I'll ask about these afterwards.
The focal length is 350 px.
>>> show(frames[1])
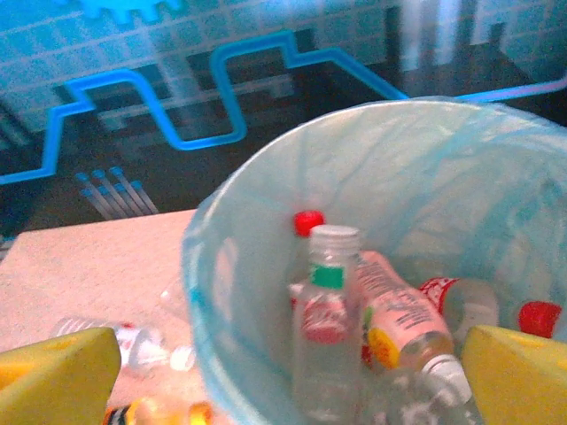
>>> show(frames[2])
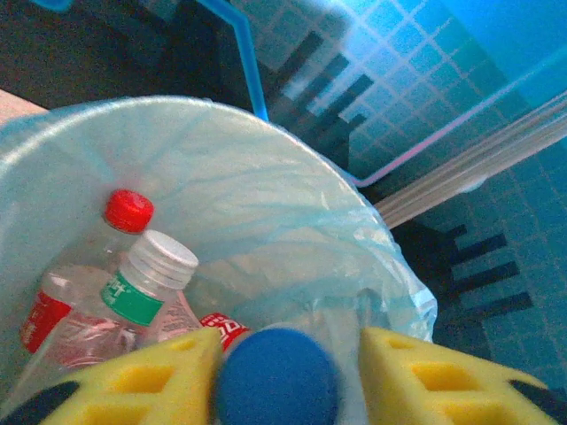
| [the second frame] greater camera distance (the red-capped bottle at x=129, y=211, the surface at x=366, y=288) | surface at x=366, y=288 |
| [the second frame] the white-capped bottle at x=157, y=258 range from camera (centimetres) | 20.1 |
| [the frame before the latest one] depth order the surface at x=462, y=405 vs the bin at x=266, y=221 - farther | bin at x=266, y=221 |
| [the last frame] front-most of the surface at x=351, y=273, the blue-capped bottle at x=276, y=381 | blue-capped bottle at x=276, y=381 |
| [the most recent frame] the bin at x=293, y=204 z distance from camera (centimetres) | 28.1 |
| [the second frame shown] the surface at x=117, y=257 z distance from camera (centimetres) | 23.5 |
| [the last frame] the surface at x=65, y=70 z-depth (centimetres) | 41.6 |
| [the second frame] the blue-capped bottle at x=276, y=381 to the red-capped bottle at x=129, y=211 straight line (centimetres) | 19.0 |
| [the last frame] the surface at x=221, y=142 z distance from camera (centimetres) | 23.6 |
